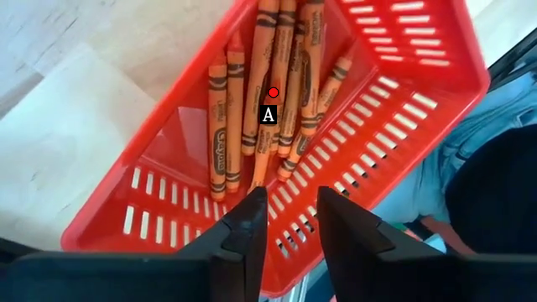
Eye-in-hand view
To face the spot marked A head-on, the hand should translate 0.9 cm left and 3.6 cm up.
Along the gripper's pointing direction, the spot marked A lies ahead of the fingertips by 5.0 cm.
